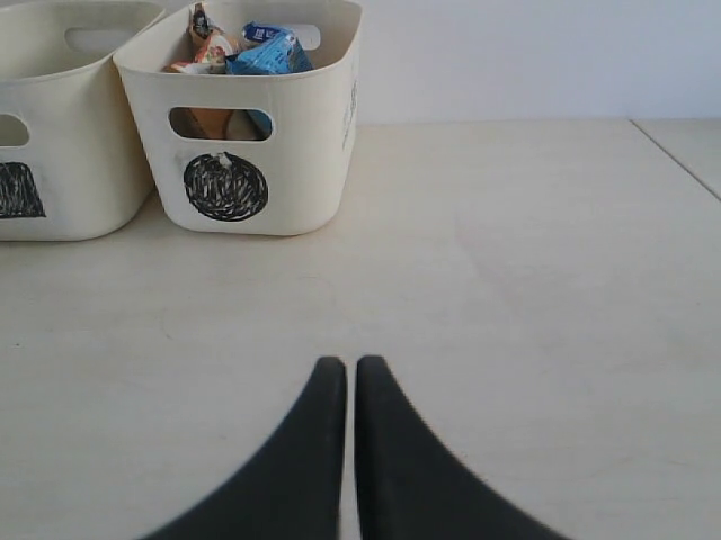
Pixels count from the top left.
What depth would a depth sensor at the camera report for point x=233, y=163? (Unit: millimeters) Format: JSON
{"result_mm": 427}
how far away is point x=143, y=127 from the camera in this shot
(Unit: millimeters) Format: JSON
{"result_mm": 425}
Estimate the camera's range to point x=397, y=379. (Unit: millimeters) Format: JSON
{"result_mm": 346}
How much distance separates the camera from point x=590, y=216? (Unit: millimeters) Format: JSON
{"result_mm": 500}
